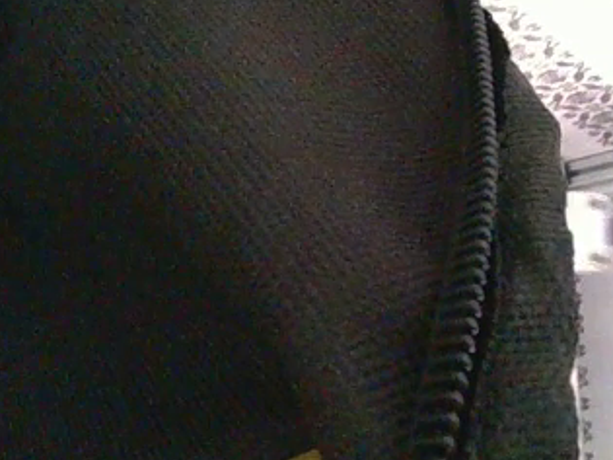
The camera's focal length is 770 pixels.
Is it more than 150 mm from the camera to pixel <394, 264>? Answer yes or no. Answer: No
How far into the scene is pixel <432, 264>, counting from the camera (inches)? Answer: Around 3.2 in
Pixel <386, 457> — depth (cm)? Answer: Around 7.0 cm
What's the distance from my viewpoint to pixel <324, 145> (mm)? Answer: Around 93 mm
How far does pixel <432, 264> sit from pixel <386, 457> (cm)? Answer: Around 2.2 cm
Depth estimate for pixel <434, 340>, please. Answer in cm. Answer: Around 7.6 cm
